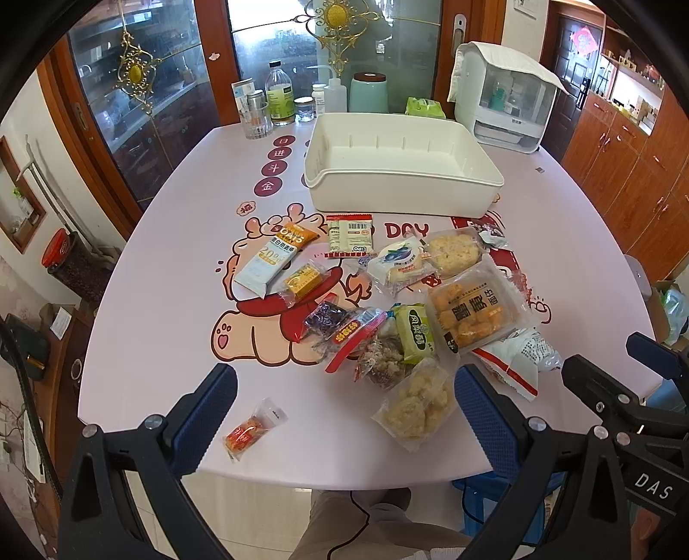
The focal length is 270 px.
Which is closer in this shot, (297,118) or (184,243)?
(184,243)

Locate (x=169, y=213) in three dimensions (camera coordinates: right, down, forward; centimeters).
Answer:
(-36.1, -16.3, 44.9)

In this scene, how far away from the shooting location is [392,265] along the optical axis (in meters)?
0.302

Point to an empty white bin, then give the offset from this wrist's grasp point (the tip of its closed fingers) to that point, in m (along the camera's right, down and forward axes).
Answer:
[404,188], offset (0.091, -0.187, 0.232)

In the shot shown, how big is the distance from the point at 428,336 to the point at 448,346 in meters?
0.025

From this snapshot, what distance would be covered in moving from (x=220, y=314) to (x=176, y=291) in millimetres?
99

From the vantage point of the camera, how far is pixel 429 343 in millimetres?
275

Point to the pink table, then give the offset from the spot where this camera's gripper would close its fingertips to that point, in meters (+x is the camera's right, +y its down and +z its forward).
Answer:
[172, 301], offset (-0.255, -0.020, 0.207)

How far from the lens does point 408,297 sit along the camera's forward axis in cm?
33.2

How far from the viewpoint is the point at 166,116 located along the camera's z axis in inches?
46.72

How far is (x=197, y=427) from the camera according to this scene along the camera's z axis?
71 millimetres

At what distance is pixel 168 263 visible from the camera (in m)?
0.376

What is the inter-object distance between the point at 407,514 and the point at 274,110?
137.3 centimetres

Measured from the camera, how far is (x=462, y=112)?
56.3cm

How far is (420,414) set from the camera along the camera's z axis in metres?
0.229

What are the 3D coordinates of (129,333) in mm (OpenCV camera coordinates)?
(-330, 64, 310)

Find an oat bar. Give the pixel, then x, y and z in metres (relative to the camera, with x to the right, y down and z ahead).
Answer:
(276, 259), at (-0.089, -0.044, 0.347)

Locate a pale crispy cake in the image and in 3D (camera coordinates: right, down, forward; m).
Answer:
(416, 406), at (0.070, 0.109, 0.229)

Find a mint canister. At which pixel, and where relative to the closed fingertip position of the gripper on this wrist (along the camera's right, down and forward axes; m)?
[368, 92], offset (0.069, -0.558, 0.420)

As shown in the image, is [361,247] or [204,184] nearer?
[361,247]

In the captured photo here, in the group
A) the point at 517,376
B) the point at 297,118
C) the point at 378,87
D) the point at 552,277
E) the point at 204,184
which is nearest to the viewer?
the point at 517,376

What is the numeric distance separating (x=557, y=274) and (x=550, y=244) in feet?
0.241

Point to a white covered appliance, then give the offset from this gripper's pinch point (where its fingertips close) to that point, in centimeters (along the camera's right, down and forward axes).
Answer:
[504,94], offset (42.2, -55.1, 31.8)
